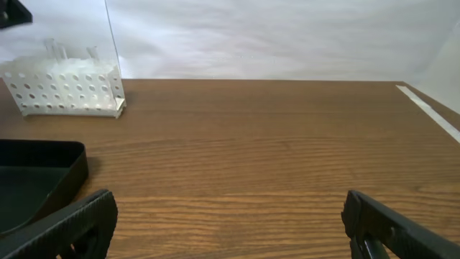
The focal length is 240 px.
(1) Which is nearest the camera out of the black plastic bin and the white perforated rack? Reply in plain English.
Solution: Of the two, the black plastic bin and the white perforated rack, the one nearest the camera is the black plastic bin.
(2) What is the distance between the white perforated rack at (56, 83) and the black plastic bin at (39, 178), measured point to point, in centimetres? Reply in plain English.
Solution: The segment joining the white perforated rack at (56, 83) and the black plastic bin at (39, 178) has a length of 18.0 centimetres.
